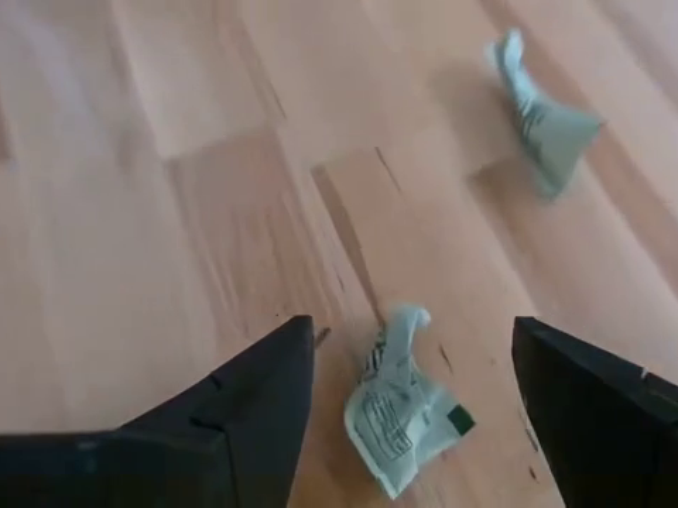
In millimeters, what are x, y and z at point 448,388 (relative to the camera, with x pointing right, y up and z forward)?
(31, -38, 128)

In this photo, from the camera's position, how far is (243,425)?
2.52 inches

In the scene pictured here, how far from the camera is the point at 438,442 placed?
0.120 m

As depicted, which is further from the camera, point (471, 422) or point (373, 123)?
point (373, 123)

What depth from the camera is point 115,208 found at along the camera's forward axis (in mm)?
151

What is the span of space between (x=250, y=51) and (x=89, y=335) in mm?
111

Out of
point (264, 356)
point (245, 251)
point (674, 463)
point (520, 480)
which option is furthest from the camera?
point (245, 251)

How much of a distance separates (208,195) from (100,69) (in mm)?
66

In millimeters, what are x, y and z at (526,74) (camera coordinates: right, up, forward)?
(70, 67, 166)

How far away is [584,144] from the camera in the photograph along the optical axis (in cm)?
13.7

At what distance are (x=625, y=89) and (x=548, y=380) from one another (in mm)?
134

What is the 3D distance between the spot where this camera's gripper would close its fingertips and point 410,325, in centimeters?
2.4

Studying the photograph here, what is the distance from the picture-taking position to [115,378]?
132mm

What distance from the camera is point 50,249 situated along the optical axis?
14.6 cm

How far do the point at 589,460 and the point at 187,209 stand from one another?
12.8 cm

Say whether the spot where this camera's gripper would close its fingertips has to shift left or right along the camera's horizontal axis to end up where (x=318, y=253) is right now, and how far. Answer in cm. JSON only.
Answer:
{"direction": "left", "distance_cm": 2.6}

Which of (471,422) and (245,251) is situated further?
(245,251)

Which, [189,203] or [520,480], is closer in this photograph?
[520,480]

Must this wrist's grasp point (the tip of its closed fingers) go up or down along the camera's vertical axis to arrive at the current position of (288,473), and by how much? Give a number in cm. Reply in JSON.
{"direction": "down", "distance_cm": 2.2}

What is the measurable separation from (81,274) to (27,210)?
2.9 centimetres

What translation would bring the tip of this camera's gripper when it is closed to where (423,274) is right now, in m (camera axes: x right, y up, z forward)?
(0.006, 0.013, 0.032)

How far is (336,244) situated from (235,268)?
0.104 ft

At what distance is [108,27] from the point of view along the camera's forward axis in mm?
177

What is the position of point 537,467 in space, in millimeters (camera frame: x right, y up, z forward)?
(54, -58, 120)

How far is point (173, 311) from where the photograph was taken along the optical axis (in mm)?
138

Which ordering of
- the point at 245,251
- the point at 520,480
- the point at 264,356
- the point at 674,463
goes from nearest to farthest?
the point at 674,463 → the point at 264,356 → the point at 520,480 → the point at 245,251

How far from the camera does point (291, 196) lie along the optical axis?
5.93 inches
